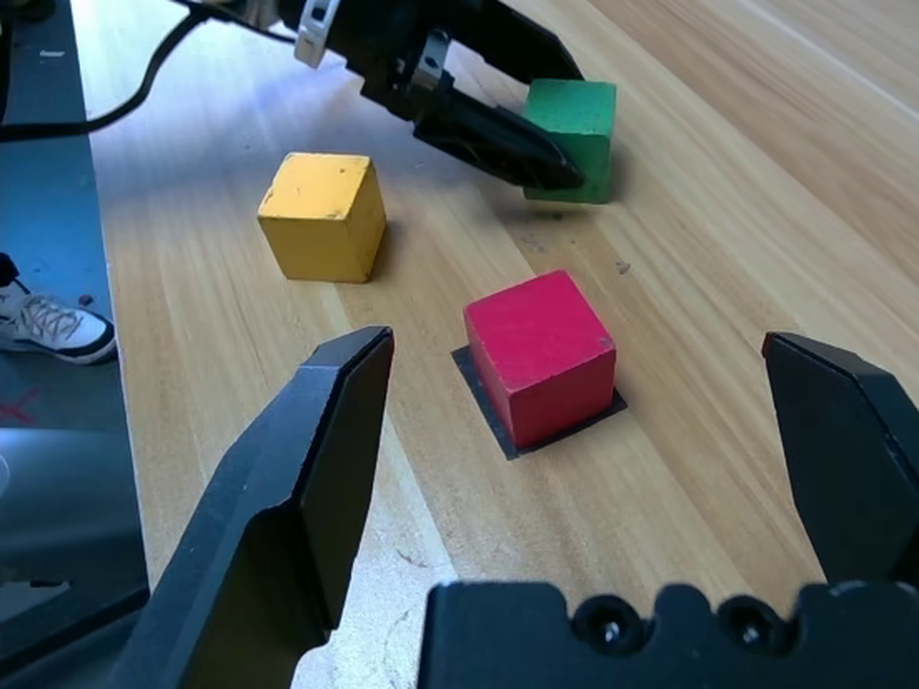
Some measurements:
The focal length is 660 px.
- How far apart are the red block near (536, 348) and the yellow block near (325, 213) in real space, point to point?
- approximately 10.9 centimetres
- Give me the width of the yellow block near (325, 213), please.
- approximately 5.7 centimetres
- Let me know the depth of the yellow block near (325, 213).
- approximately 26.6 centimetres
